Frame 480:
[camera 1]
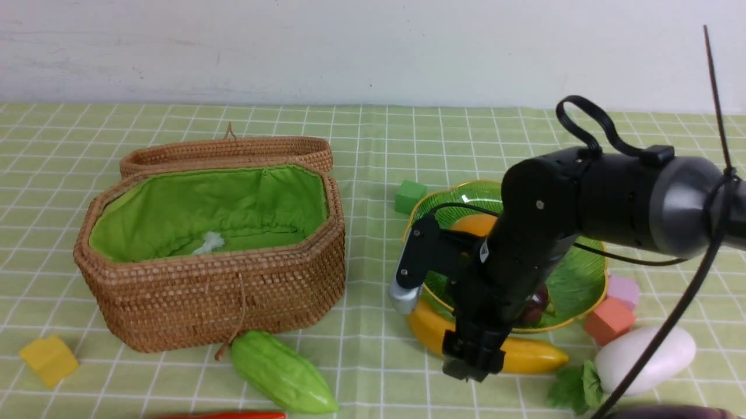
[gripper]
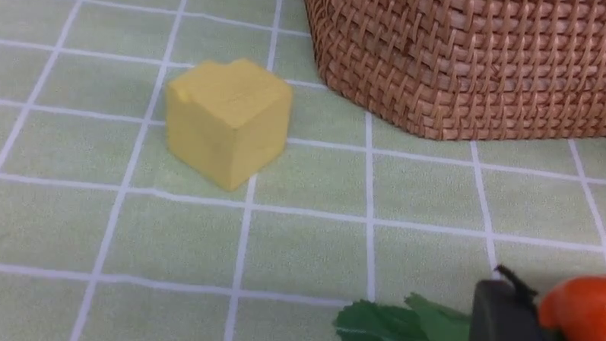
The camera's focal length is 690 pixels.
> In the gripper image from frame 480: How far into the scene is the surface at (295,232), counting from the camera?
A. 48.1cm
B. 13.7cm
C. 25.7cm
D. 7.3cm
C
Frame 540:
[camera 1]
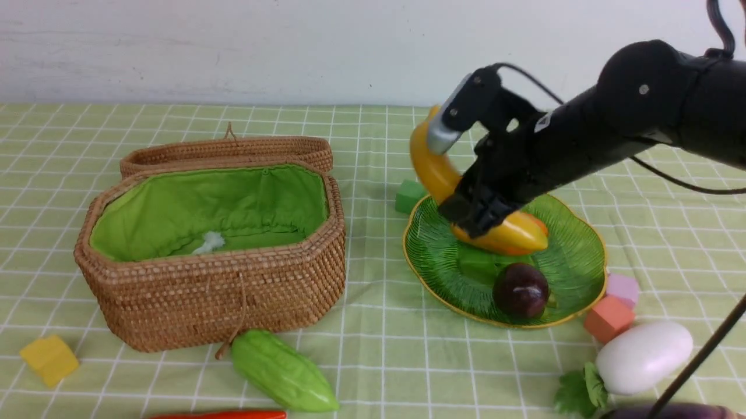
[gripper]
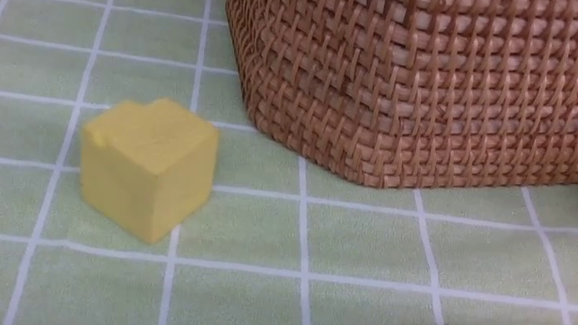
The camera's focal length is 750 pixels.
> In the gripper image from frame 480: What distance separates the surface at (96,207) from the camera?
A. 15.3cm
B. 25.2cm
B
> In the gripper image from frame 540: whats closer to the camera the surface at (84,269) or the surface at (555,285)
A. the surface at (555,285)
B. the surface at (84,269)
B
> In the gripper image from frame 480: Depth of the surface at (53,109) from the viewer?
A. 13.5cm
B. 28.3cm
B
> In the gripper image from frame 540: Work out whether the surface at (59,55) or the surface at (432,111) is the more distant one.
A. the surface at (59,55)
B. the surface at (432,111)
A
